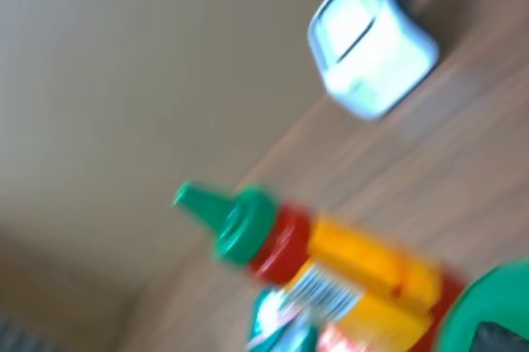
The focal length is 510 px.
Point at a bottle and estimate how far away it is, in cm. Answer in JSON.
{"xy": [357, 280], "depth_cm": 24.0}
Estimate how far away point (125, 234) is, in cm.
98.7
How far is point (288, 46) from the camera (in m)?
0.65
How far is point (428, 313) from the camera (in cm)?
24.5
